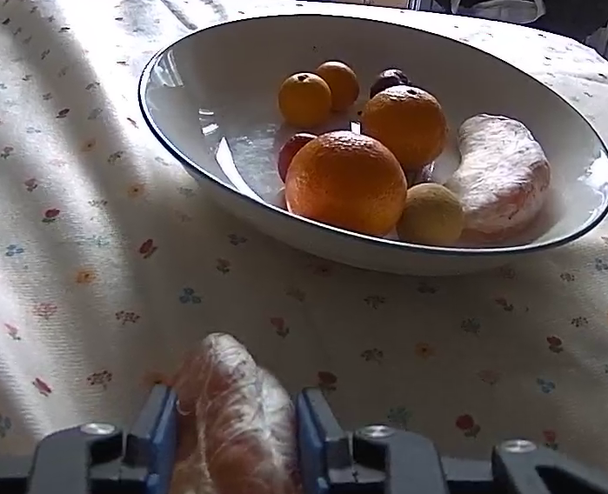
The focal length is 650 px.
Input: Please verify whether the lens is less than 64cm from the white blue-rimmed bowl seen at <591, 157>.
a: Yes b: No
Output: a
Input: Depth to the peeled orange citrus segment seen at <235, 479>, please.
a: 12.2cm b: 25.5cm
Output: a
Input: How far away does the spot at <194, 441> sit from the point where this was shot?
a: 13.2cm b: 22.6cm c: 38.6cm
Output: a
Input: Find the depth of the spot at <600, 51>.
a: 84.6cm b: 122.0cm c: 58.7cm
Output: b
